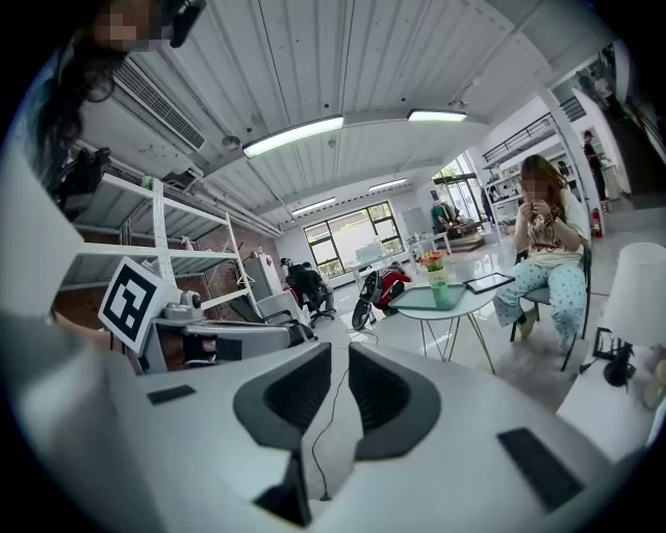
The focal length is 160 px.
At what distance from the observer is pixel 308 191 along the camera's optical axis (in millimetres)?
3575

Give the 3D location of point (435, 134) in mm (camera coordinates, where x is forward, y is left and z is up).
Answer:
(2472, -2127, 2805)

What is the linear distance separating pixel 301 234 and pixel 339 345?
11.489 ft

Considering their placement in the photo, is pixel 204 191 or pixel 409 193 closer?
pixel 204 191

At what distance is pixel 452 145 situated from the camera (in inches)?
115.55

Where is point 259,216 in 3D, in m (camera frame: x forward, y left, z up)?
(3.643, 1.938, 1.236)

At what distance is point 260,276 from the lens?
94.40 inches

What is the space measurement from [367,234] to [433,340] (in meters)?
3.766

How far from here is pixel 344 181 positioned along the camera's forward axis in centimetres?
359.5

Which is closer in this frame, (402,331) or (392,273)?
(402,331)

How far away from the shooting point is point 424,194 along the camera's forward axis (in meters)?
4.712

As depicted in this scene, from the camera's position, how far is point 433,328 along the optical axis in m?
1.436

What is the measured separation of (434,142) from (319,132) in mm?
3052

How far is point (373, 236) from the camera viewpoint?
15.279ft

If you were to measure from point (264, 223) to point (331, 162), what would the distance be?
2.167m

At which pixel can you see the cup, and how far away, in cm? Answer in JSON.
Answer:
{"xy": [442, 295], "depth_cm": 52.9}

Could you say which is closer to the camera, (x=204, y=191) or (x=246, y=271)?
(x=204, y=191)

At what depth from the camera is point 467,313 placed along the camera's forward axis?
444 millimetres
